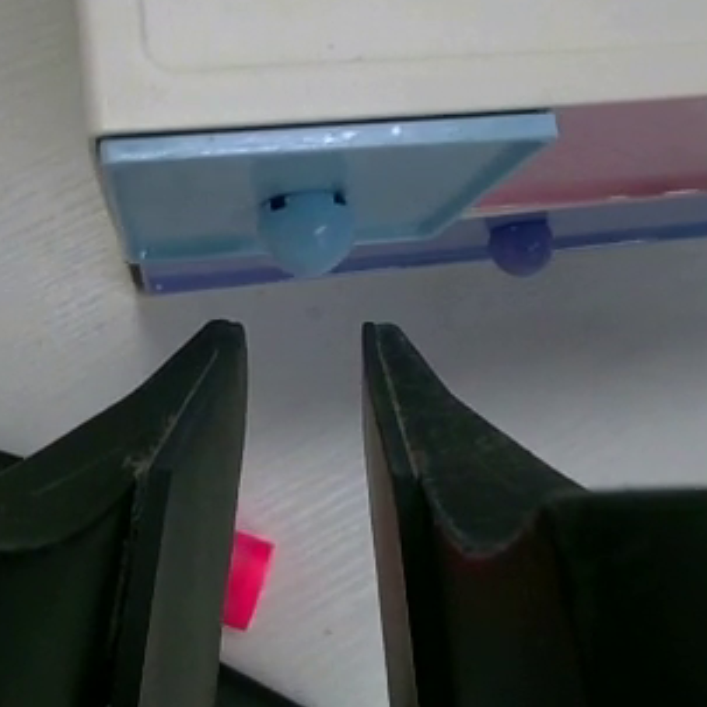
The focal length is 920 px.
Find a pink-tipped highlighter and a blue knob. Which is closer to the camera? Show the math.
Pink-tipped highlighter: at (262, 551), depth: about 26.9 cm
Blue knob: at (309, 227), depth: about 17.4 cm
Comparison: 17.4 < 26.9
Closer to the camera: blue knob
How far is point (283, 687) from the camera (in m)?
0.27
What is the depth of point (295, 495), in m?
0.28
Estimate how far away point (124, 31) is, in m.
0.14
